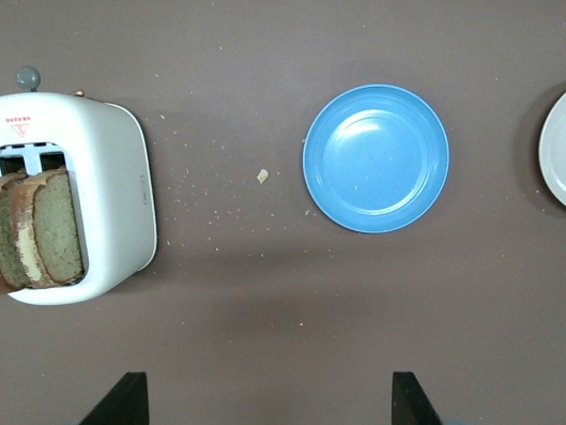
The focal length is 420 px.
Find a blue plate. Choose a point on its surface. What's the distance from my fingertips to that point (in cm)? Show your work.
Where the fingertips would meet: at (272, 380), depth ~ 16.4 cm
Blue plate: at (376, 147), depth ~ 57.1 cm
Forward = object depth - fingertip depth = 57.1 - 16.4 = 40.7 cm
Right of the fingertips ~ 11.8 cm
Down from the fingertips ~ -16.8 cm
Total distance = sqrt(forward**2 + right**2 + down**2) = sqrt(40.7**2 + 11.8**2 + (-16.8)**2) = 45.6 cm
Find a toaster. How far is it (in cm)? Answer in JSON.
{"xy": [33, 133], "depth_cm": 41.0}
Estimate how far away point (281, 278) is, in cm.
60.8
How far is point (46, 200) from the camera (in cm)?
38.0
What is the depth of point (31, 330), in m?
0.61
